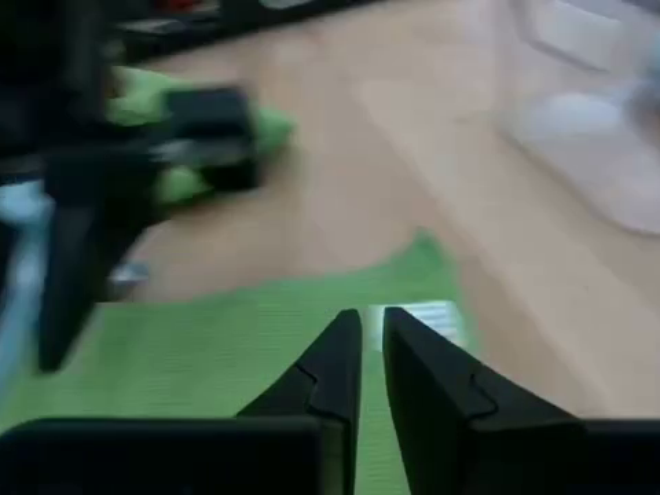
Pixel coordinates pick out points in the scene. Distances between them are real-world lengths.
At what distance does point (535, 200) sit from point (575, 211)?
2.1 centimetres

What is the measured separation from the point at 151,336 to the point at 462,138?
0.757 feet

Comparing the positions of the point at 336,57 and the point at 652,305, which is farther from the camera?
the point at 336,57

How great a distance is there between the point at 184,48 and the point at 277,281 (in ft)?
1.358

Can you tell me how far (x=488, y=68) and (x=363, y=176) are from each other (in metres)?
0.175

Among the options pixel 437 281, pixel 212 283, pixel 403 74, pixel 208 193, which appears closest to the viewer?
pixel 437 281

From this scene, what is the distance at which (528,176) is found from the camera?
0.265 meters

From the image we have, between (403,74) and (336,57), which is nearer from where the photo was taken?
(403,74)

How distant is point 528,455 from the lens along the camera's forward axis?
1.72 inches

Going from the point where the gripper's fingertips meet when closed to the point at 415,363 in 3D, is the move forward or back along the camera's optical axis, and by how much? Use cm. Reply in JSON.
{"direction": "back", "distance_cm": 3.1}

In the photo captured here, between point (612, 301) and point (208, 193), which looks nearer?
point (612, 301)

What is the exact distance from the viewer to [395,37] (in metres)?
0.456

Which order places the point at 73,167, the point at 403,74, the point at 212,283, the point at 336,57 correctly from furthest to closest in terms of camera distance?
1. the point at 336,57
2. the point at 403,74
3. the point at 212,283
4. the point at 73,167

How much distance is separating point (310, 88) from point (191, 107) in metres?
0.251

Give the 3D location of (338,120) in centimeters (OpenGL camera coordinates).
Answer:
(0.7, 9.9, -34.8)

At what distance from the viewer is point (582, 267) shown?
0.694 ft

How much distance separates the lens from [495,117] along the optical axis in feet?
1.039

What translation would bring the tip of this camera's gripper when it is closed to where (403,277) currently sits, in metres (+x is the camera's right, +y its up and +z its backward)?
(0.027, 0.004, -0.115)

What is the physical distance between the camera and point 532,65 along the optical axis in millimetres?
364

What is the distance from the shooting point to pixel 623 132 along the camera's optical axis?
0.920ft

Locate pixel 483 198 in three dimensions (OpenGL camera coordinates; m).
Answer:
(0.088, 0.028, -0.256)

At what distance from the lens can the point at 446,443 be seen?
2.55 inches

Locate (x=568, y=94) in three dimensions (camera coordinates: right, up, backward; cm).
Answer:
(17.4, 11.2, -32.4)

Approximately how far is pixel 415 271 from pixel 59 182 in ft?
0.524

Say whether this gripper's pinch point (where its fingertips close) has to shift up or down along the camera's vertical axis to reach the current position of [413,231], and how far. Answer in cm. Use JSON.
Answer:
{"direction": "up", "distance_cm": 2.8}

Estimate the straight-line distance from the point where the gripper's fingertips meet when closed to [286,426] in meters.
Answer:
0.076

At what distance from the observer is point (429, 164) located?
288 millimetres
